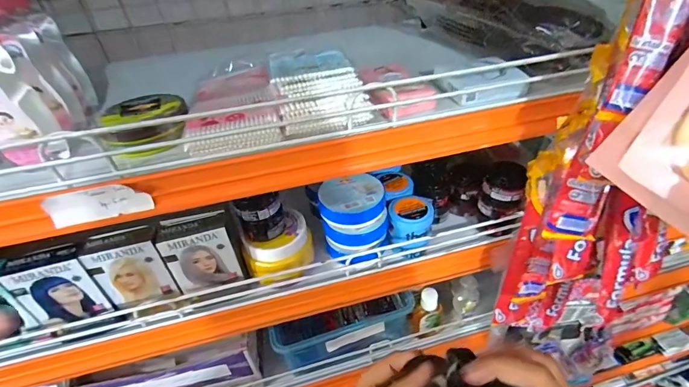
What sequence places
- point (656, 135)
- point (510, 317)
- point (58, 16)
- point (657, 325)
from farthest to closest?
point (657, 325), point (58, 16), point (510, 317), point (656, 135)

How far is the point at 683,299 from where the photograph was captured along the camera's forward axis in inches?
28.04

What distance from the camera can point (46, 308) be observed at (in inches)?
14.33

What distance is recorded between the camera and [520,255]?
41.6cm

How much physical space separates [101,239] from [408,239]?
0.331 meters

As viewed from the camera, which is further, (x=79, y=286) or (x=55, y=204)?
(x=79, y=286)

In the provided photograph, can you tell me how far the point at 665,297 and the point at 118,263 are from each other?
0.935 m

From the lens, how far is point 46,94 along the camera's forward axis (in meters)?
0.316

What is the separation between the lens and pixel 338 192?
41.1cm

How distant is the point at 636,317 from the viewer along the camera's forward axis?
0.728 meters

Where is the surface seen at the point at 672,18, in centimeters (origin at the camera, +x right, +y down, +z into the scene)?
(22.8, -12.1, 25.0)

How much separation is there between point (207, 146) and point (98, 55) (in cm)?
40.0

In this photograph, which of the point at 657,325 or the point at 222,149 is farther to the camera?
the point at 657,325

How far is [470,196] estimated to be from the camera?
1.628ft

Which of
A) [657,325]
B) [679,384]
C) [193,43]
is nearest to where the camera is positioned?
[193,43]

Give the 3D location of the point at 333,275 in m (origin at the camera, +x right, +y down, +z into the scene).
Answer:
(-0.013, 0.100, 0.439)

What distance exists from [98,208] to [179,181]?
65mm

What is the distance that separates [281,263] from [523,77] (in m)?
0.320

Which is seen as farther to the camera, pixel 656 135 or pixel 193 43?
pixel 193 43

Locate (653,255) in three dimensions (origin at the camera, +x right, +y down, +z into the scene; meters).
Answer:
(0.308, 0.062, 0.358)

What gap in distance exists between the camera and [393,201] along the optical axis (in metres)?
0.448

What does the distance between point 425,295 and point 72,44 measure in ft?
2.075

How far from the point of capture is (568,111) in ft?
1.122
